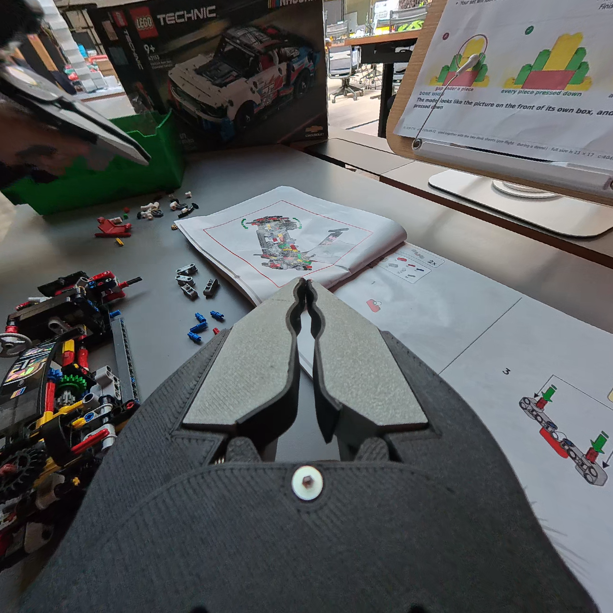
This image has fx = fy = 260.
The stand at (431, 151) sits 30.6 centimetres from the camera.
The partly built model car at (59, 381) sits 18.0 centimetres from the camera.
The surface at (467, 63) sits 28.1 centimetres from the camera.
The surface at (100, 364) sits 23.0 centimetres from the camera.
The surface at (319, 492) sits 5.0 centimetres from the camera.
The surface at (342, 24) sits 428.7 centimetres from the camera.
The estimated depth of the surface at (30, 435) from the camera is 13.4 centimetres.
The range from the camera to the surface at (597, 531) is 12.3 centimetres.
